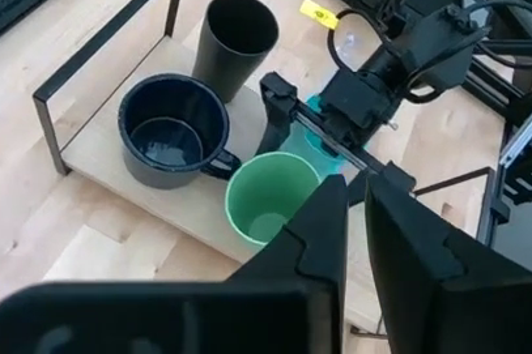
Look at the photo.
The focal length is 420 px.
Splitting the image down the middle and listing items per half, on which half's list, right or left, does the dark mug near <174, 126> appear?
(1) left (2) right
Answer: 1
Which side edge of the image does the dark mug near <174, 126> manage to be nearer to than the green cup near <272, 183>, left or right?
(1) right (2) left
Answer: 2
